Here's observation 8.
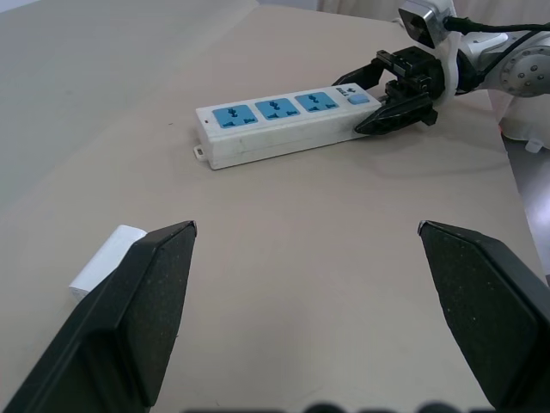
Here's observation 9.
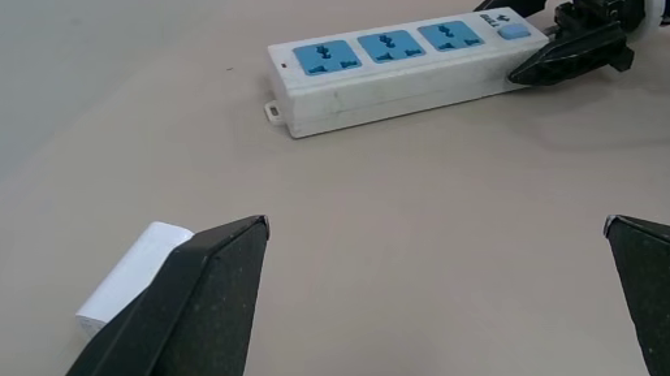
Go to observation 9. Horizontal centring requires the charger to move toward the right.
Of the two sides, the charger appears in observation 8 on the left.
